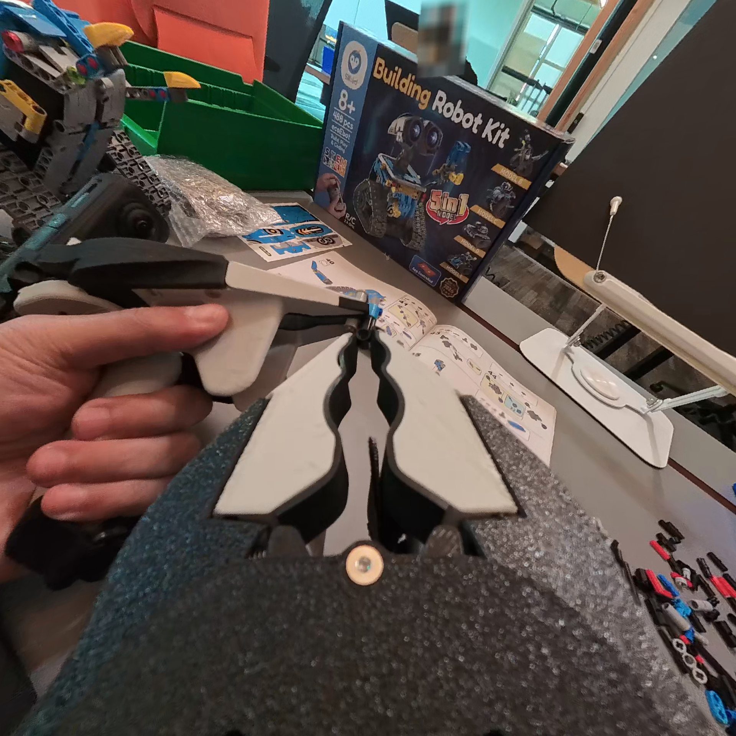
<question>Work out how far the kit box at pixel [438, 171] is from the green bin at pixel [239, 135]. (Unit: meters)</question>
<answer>It's about 0.267 meters.</answer>
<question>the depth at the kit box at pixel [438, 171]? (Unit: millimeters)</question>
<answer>I'd estimate 400 millimeters.</answer>
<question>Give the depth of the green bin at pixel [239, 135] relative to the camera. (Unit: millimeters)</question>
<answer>It's 408 millimeters away.</answer>
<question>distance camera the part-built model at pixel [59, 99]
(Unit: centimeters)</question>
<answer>The depth is 20.0 centimeters.</answer>
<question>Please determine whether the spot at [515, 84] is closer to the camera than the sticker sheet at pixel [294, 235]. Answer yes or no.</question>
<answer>No.</answer>
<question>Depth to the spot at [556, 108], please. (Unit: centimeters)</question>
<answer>Depth: 112.5 centimeters.</answer>
